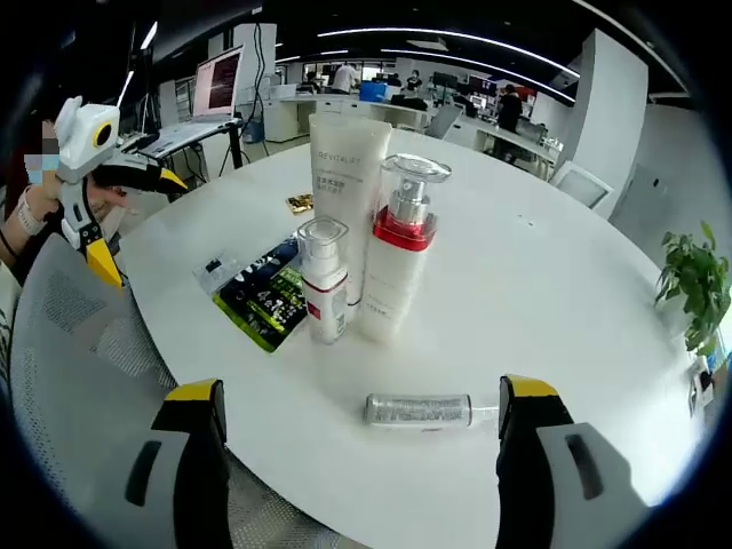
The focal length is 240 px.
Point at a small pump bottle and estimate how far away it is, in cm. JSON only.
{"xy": [321, 240], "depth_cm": 14.4}
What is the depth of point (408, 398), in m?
0.168
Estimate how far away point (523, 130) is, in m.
2.451
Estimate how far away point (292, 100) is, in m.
2.597
